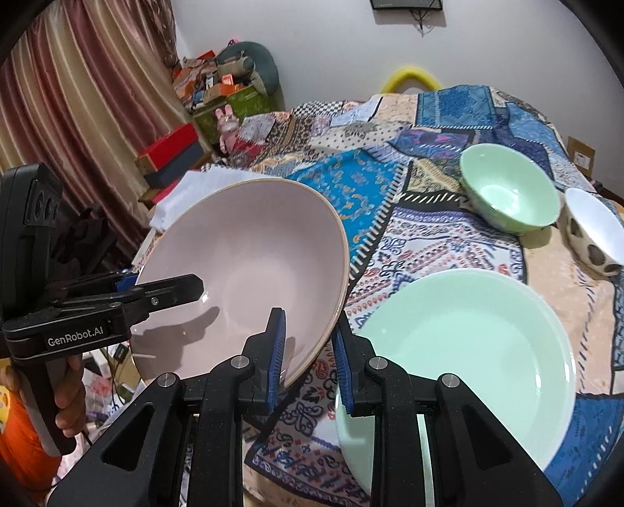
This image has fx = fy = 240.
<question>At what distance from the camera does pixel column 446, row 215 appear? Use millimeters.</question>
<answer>Around 248 millimeters.</answer>
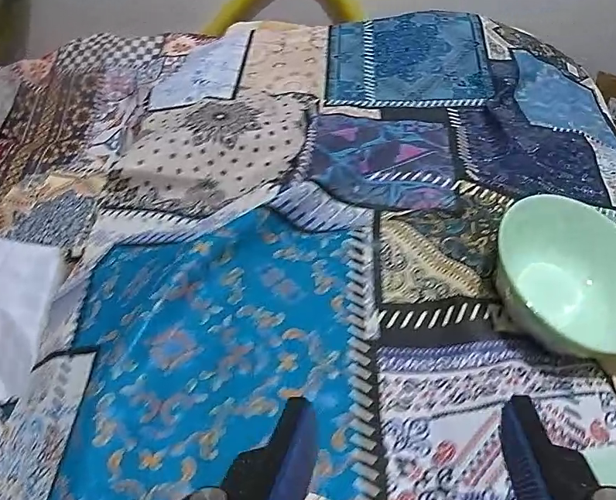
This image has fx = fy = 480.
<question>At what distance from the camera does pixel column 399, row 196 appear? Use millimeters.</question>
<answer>Around 438 millimeters.</answer>
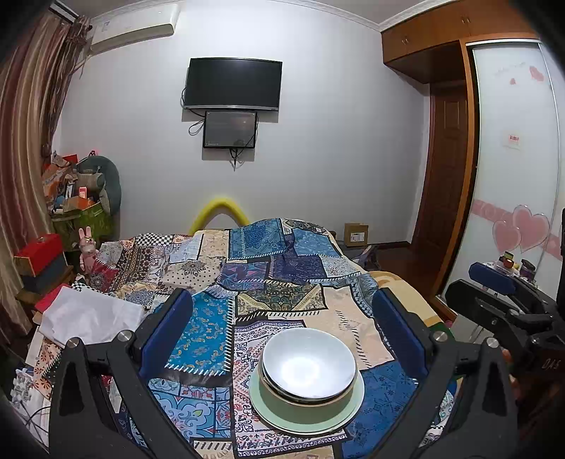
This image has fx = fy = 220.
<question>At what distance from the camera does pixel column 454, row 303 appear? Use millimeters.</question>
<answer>Around 94 millimeters.</answer>
